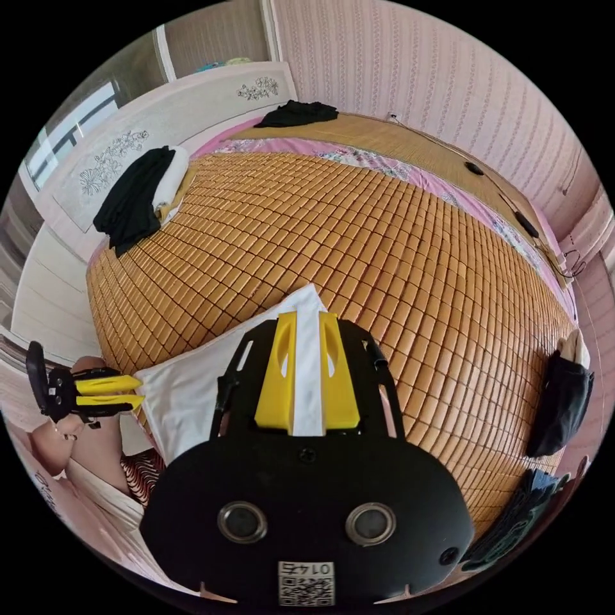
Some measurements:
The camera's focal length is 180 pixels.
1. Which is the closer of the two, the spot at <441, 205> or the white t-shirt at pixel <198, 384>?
white t-shirt at pixel <198, 384>
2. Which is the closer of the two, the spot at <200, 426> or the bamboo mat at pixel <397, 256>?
spot at <200, 426>
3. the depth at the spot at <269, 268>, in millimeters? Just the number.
332
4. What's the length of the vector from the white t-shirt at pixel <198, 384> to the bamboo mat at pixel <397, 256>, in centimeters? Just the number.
42.9
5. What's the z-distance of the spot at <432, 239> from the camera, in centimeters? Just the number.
34.0
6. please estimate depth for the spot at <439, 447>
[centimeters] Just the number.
19.5
